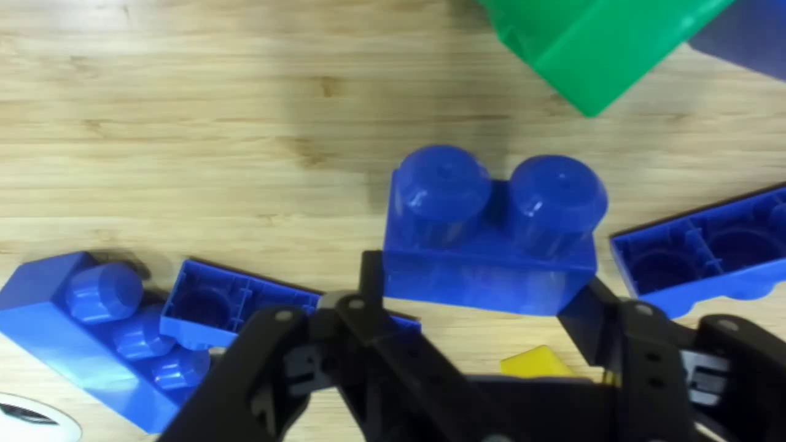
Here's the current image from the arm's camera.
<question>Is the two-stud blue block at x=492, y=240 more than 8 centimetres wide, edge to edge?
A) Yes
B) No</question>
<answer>B</answer>
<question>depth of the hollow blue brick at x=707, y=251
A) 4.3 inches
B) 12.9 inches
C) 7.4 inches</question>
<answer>C</answer>
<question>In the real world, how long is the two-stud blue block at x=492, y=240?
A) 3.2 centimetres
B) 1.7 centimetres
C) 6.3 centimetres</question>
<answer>C</answer>
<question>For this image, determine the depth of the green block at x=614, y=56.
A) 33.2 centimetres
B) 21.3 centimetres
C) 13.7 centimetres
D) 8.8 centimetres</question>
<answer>D</answer>
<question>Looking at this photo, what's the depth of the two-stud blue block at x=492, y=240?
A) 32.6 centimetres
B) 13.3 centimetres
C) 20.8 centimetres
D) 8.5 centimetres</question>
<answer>B</answer>
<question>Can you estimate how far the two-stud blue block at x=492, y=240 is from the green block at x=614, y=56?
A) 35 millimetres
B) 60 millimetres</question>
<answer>B</answer>
